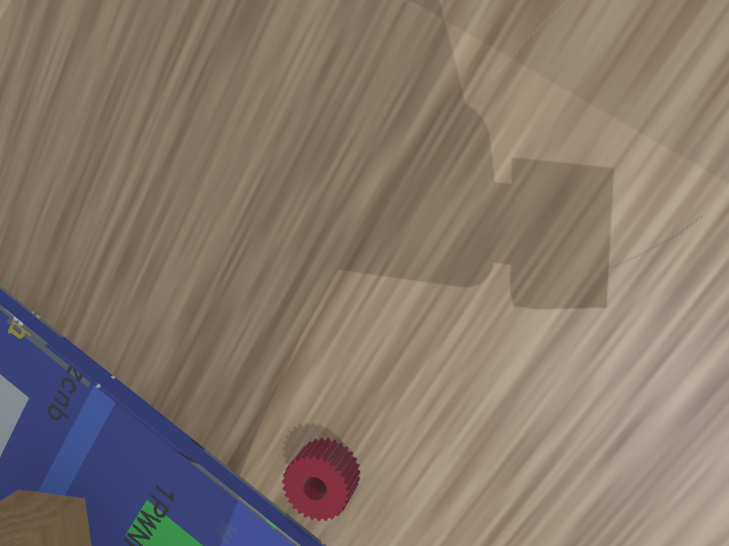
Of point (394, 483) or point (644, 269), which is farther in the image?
point (394, 483)

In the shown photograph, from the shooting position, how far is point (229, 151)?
0.210 metres

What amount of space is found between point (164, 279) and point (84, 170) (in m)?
0.050

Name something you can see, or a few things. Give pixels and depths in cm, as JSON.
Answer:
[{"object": "book", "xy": [116, 451], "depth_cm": 23.6}, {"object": "gear", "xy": [327, 468], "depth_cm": 20.7}]

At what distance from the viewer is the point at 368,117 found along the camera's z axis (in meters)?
0.195

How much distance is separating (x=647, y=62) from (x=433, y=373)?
0.367ft

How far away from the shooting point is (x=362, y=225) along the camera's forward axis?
0.663ft

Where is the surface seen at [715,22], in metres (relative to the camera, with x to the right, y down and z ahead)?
(0.093, -0.066, 0.164)

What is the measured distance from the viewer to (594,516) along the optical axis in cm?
19.9

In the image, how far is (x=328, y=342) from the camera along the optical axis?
213mm

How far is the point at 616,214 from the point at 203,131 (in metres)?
0.135

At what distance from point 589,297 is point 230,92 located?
13.2 centimetres

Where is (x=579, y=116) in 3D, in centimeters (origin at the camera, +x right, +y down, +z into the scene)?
(6.2, -4.5, 17.8)

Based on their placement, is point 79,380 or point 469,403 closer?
point 469,403

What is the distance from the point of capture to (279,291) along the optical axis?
215 mm

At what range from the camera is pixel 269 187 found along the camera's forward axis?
209mm

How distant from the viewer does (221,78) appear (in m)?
0.206

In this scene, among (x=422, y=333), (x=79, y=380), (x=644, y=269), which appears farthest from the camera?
(x=79, y=380)
